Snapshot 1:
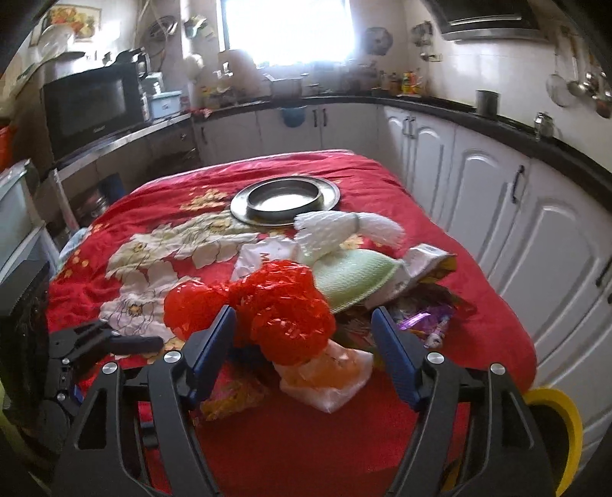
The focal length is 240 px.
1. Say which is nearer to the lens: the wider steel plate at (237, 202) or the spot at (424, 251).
The spot at (424, 251)
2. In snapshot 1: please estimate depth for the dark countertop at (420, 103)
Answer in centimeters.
90.3 centimetres
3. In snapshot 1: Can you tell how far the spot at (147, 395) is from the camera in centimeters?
5.7 centimetres
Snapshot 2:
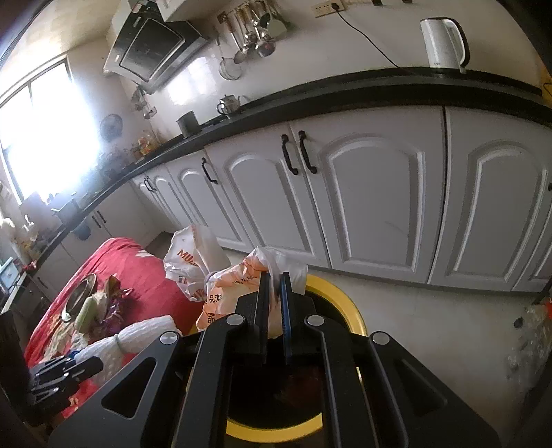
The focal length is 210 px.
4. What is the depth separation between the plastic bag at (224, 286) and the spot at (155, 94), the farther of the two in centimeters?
130.4 centimetres
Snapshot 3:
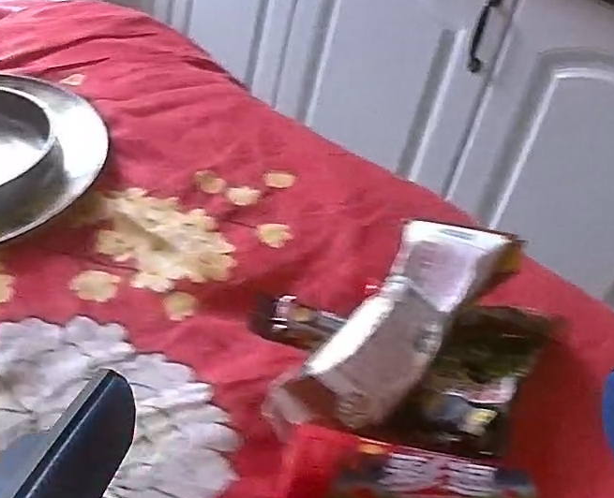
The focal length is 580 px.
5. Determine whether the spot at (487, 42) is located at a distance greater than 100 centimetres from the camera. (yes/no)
No
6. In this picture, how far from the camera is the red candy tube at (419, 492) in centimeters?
17.9 centimetres
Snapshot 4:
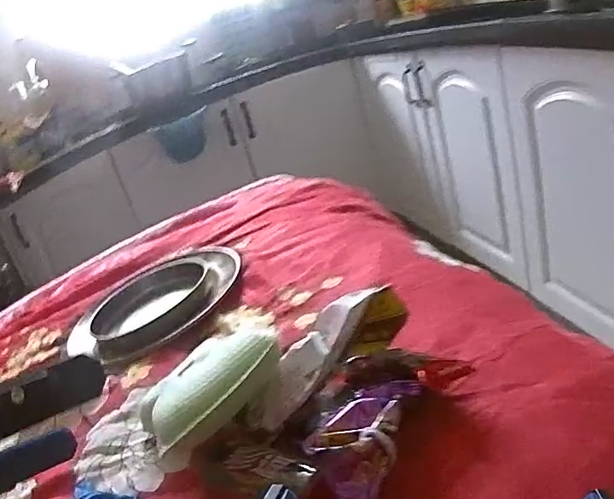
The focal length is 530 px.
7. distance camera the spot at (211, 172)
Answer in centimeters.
169.9 centimetres
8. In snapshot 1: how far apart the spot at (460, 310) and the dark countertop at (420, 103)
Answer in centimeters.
116.2 centimetres
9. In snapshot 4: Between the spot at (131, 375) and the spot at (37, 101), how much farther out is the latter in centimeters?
131.8 centimetres
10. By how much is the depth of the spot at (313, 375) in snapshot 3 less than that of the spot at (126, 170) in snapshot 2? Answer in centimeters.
139.8 centimetres
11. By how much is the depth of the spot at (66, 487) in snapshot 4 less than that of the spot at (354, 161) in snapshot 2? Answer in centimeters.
18.1 centimetres
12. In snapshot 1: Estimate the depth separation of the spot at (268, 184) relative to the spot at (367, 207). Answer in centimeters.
8.3 centimetres
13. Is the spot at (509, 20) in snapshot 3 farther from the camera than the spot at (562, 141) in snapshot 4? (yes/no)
No
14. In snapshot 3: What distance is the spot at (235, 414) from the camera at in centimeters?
21.6 centimetres
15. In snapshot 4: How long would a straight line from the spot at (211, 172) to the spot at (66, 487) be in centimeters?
145.4 centimetres
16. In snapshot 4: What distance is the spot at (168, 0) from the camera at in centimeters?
196.7 centimetres
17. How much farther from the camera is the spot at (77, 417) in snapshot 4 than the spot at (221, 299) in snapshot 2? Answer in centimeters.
25.9 centimetres
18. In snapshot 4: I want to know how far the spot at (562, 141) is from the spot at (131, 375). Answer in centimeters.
80.9 centimetres
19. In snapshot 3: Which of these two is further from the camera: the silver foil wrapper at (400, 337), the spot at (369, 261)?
The spot at (369, 261)
